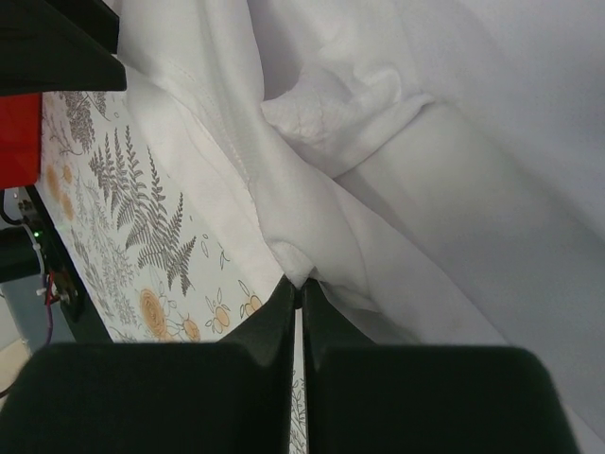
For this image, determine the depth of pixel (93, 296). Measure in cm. It's about 38.2 cm away.
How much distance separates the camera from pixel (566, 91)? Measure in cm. Somewhere near 8.9 cm.
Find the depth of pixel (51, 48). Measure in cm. 14.4 cm or so.
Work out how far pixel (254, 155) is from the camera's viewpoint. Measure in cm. 12.1 cm from the camera.
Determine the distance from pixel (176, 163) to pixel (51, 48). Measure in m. About 0.071 m.
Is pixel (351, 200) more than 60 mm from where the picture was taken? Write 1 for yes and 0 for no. 1
